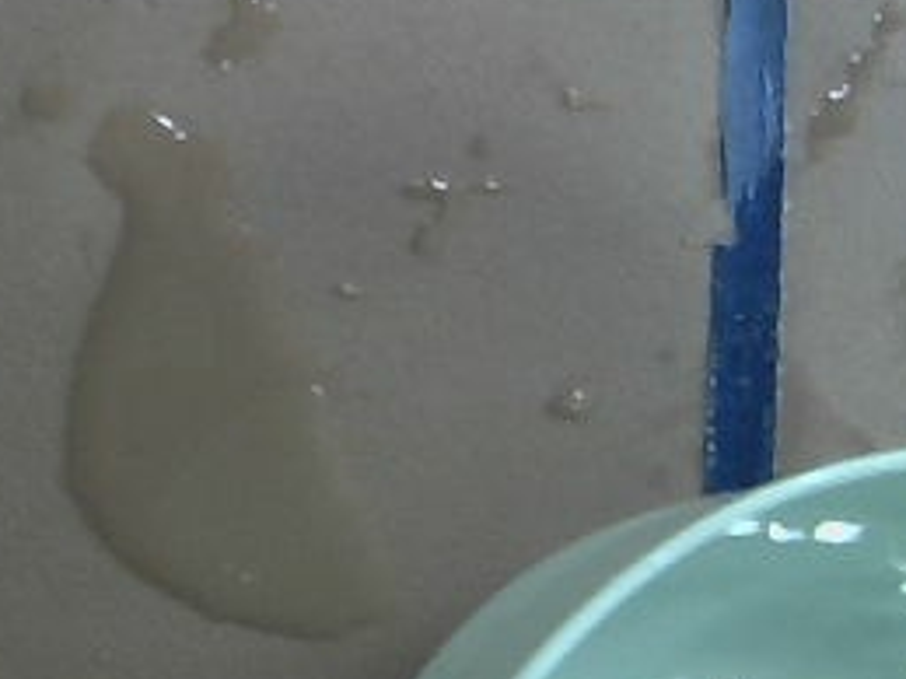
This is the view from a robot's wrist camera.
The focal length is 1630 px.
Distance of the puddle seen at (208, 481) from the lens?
19.8cm
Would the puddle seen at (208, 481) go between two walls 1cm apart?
no
